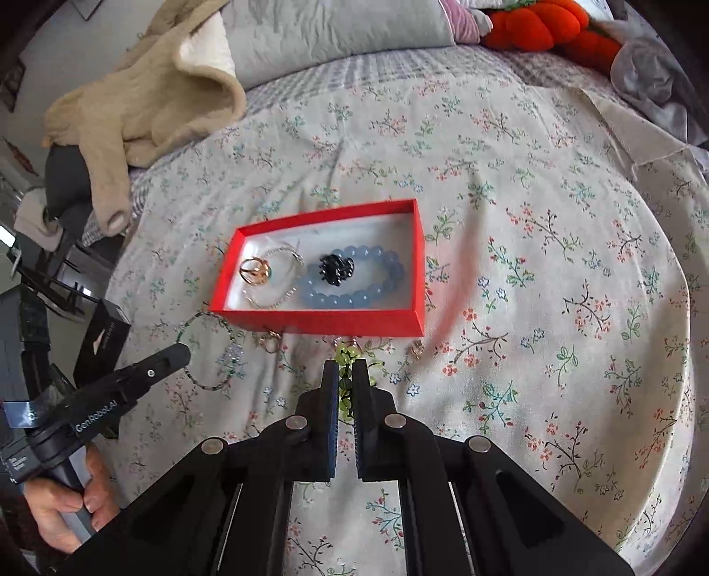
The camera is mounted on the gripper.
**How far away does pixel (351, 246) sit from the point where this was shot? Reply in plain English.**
The camera's distance to pixel (351, 246) comes out to 8 inches.

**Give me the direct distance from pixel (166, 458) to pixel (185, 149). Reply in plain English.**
The vector from pixel (166, 458) to pixel (185, 149) has a length of 25 inches.

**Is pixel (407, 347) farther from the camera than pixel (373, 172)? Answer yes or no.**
no

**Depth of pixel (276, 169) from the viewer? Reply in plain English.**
The estimated depth of pixel (276, 169) from the camera is 16 inches.

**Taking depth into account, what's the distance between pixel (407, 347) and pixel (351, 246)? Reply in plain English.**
The distance of pixel (407, 347) from pixel (351, 246) is about 4 inches.

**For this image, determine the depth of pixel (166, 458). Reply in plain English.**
Pixel (166, 458) sits 9 inches from the camera.

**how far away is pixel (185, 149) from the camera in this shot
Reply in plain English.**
Pixel (185, 149) is at a depth of 20 inches.

